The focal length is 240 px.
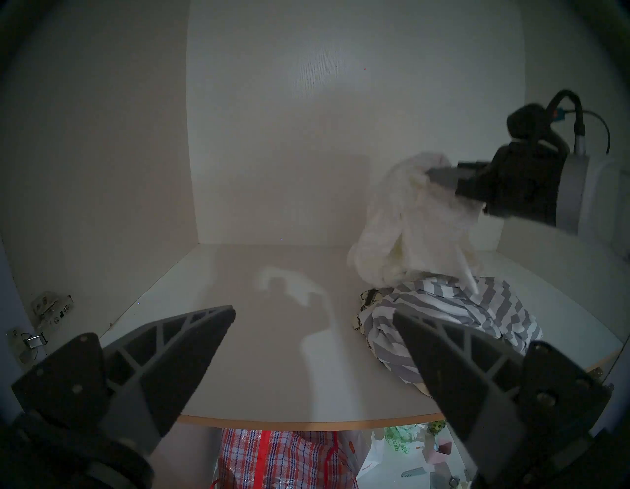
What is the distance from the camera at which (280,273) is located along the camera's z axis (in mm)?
548

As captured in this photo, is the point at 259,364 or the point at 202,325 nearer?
the point at 202,325

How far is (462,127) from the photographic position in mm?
601

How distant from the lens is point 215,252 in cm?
64.9

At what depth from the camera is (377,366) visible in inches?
12.03

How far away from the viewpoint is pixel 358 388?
0.897 feet

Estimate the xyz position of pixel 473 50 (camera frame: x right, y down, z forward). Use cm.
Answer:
(43.9, -52.4, 52.4)

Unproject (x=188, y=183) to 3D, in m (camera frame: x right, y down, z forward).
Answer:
(-0.329, -0.157, 0.610)

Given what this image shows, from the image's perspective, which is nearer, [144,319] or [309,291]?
[144,319]

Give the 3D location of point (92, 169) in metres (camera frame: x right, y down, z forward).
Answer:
(-0.322, -0.107, 0.294)

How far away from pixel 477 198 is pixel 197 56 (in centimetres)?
68.2

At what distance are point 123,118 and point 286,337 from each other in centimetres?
45.2

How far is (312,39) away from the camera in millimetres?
519

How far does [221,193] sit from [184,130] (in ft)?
0.601

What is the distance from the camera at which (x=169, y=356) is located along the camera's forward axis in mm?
67

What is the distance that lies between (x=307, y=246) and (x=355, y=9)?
2.084ft

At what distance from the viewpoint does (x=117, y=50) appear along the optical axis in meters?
0.285

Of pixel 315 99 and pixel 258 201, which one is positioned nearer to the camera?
pixel 315 99

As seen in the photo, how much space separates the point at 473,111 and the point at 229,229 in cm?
76.1

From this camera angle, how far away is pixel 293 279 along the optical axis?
0.523 meters

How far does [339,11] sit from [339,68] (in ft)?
0.483

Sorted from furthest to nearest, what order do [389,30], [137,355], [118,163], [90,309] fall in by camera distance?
1. [389,30]
2. [118,163]
3. [90,309]
4. [137,355]

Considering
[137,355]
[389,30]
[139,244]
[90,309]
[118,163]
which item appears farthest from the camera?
[389,30]
